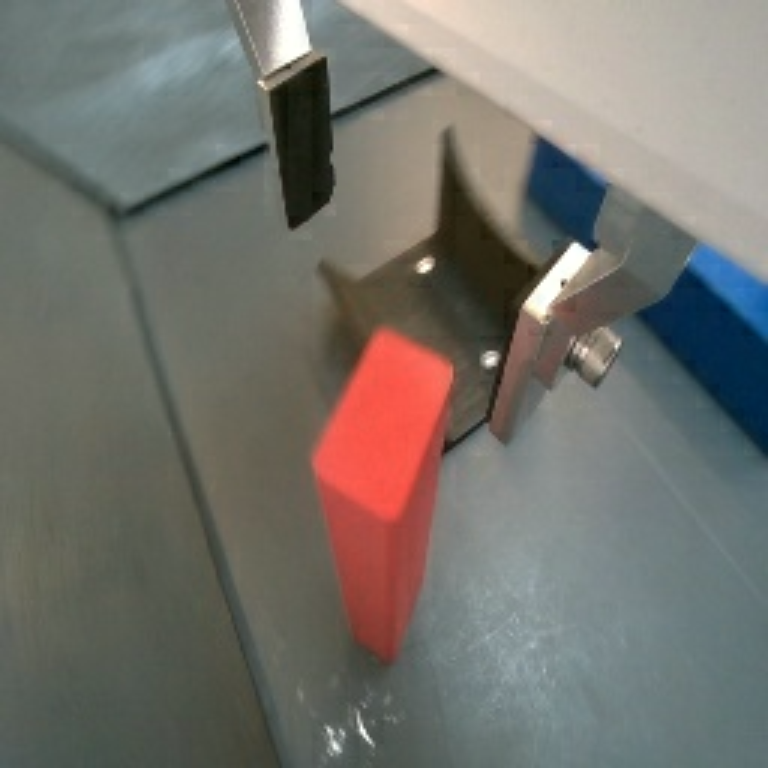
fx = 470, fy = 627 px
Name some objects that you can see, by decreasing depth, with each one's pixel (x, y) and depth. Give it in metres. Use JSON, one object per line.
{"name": "black curved bracket", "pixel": [460, 292], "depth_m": 0.340}
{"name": "red rectangular block", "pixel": [376, 463], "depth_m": 0.126}

